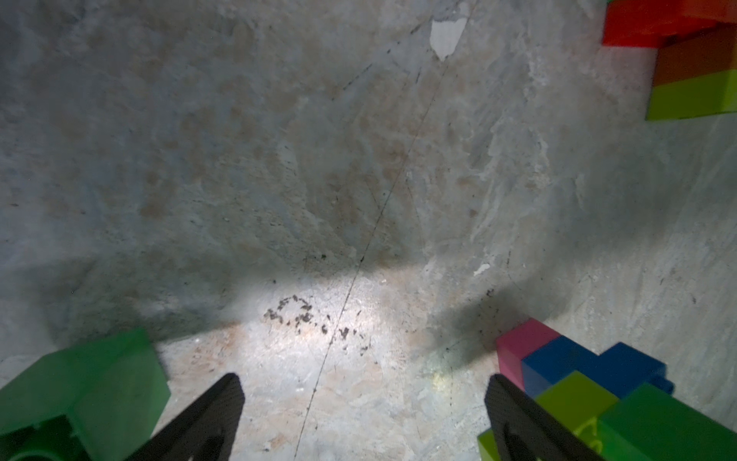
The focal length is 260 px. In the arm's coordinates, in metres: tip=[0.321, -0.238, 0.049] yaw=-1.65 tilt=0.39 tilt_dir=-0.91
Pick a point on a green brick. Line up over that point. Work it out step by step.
Green brick: at (651, 428)
Going straight down, the gripper lands at: (341, 324)
Gap right in the image ≈ 0.119 m
Gap up in the image ≈ -0.029 m
Image right, in the arm's axes = (cos(yaw), sin(yaw)) = (cos(-1.65), sin(-1.65)) = (-0.079, -0.997)
Image up, in the arm's axes = (-sin(yaw), cos(yaw)) = (0.997, -0.079)
Move = gap right × image right + gap up × image up = 0.119 × (-0.079, -0.997) + (-0.029) × (0.997, -0.079) = (-0.038, -0.116) m
Target = tip + move = (0.321, -0.238) + (-0.038, -0.116) = (0.283, -0.354) m
Distance to move = √((-0.038)² + (-0.116)²) = 0.122 m
Lined up to begin with (within 0.02 m)? 0.122 ≥ 0.02, so no
